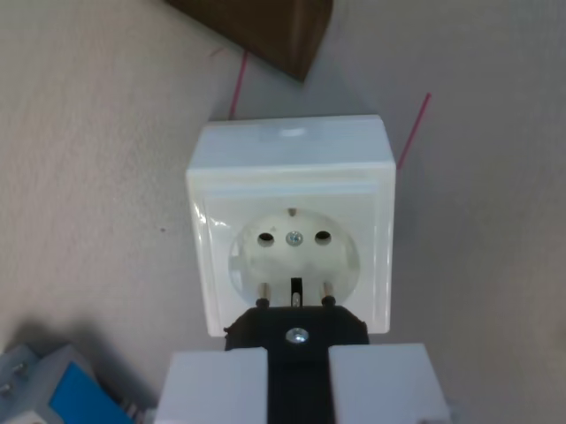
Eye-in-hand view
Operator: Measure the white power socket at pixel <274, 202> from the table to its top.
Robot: 50 millimeters
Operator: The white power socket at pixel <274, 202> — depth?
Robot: 152 millimeters
